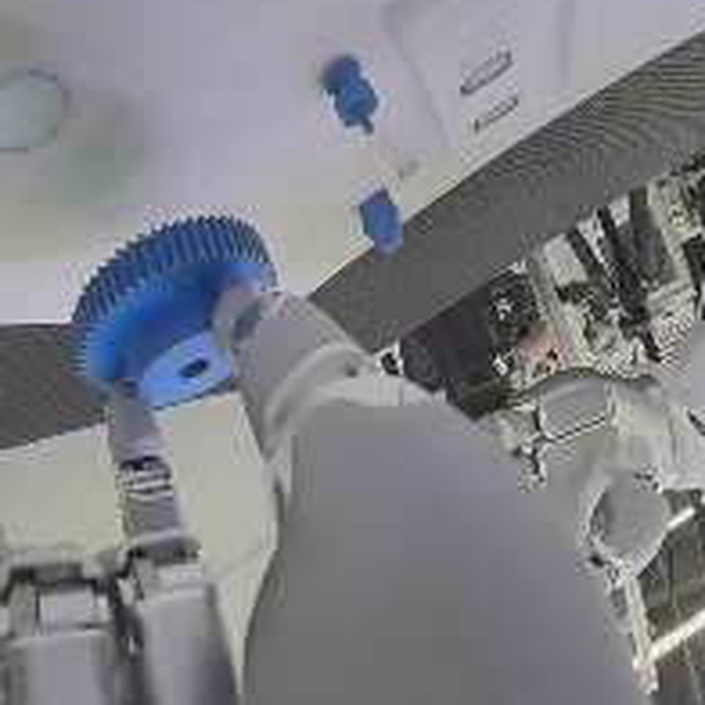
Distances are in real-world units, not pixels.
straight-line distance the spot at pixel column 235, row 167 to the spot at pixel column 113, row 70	2.9 in
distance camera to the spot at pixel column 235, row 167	7.3 in
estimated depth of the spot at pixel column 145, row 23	4.3 in
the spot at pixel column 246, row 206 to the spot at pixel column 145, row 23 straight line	4.2 in
